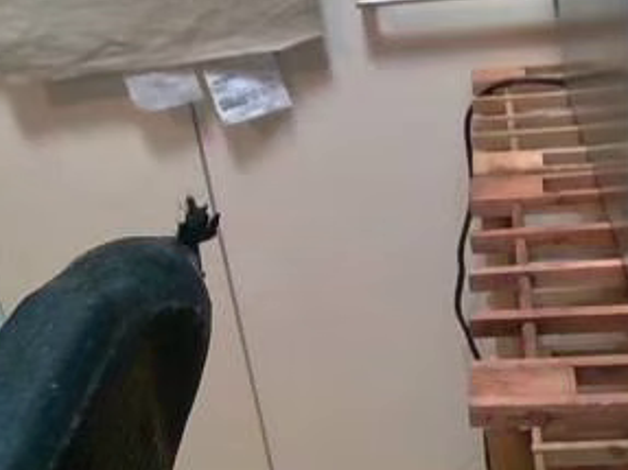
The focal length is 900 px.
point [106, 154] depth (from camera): 93.6 centimeters.
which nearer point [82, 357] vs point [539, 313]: Point [82, 357].
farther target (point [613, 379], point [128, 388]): Point [613, 379].
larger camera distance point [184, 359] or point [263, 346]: Point [263, 346].
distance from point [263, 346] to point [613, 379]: 63.3 centimeters.
